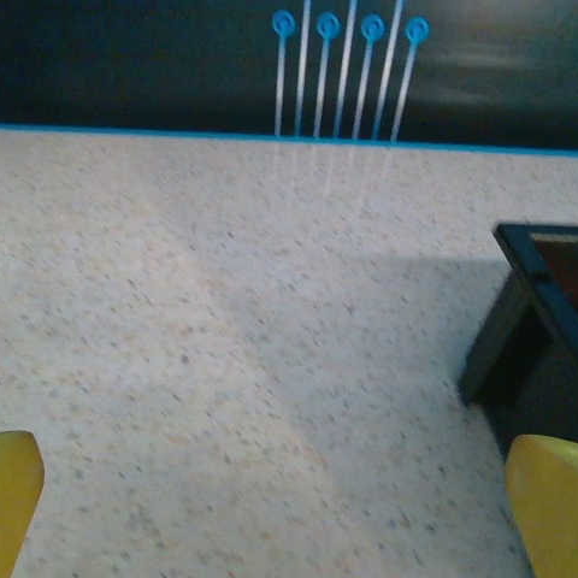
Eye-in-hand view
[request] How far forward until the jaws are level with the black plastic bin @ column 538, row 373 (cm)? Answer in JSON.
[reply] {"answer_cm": 7.3}
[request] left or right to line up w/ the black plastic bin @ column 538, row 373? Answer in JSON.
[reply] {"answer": "right"}
